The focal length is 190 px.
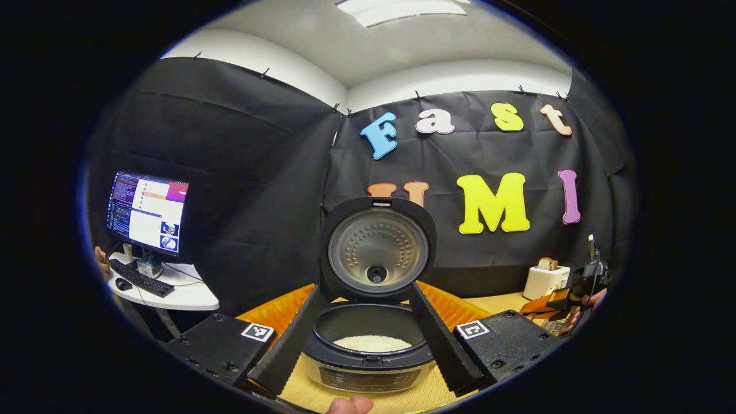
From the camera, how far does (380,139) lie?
1059 mm

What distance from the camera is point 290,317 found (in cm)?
8.7

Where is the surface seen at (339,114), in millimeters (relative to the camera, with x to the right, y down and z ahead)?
(-208, -838, 1234)

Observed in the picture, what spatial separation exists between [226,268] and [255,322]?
0.88 m

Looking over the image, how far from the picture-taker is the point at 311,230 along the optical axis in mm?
1024

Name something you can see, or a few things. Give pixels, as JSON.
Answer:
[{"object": "open rice cooker", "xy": [368, 360]}]

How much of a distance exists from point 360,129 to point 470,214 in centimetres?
94.1

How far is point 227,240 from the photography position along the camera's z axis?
2.221 feet

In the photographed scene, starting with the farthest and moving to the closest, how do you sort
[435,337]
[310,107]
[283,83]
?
1. [310,107]
2. [283,83]
3. [435,337]

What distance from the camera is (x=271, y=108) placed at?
0.76m

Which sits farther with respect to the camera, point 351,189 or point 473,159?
point 351,189

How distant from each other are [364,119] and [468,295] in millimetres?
1364

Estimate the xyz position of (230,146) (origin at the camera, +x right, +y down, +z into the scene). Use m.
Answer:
(-0.646, -0.338, 0.640)

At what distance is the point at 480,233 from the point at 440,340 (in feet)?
2.46

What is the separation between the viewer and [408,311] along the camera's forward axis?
0.30 meters

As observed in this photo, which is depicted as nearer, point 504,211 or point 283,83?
point 504,211

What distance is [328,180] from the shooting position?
1.11 metres

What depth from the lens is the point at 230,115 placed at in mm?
585
